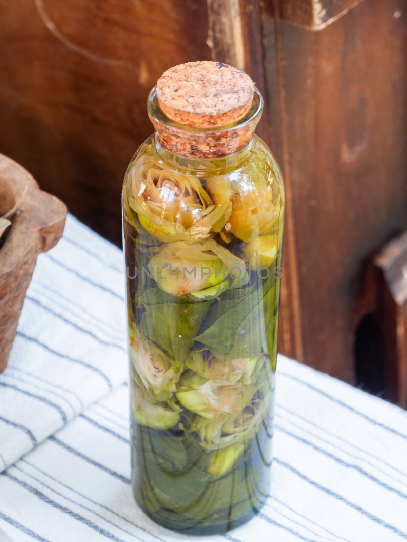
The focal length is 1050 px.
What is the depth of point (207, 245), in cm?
41.5
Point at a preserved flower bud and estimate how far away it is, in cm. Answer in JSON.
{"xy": [176, 205], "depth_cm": 41.3}
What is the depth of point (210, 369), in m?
0.44
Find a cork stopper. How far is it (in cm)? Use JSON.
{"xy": [205, 94], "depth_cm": 41.3}
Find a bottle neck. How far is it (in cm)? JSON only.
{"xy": [203, 137], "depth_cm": 40.4}
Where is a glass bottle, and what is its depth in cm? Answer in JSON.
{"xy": [204, 302], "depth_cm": 42.8}
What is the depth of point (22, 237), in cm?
51.8
